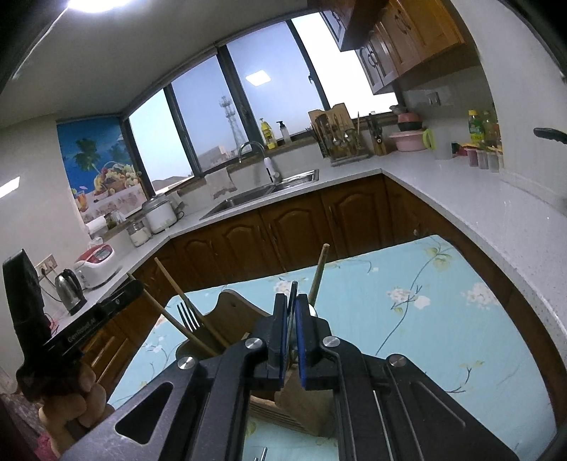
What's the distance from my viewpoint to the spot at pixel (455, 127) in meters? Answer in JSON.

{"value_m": 0.8}

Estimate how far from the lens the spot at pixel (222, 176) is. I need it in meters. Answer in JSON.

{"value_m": 1.7}

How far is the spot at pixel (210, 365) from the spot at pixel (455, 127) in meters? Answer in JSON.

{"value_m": 1.4}

